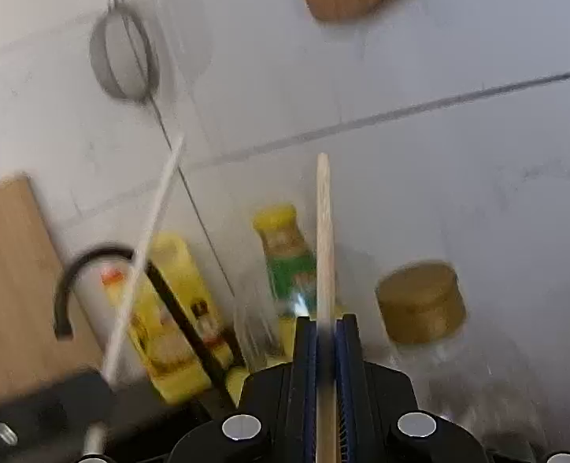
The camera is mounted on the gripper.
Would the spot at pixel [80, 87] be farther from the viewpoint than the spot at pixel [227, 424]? yes
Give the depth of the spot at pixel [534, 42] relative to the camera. Around 0.177 m.
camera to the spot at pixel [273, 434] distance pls Maybe 0.081 m.
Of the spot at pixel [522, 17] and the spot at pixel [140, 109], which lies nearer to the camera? The spot at pixel [522, 17], I think.
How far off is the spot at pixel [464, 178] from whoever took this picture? I'd say 0.254 m.
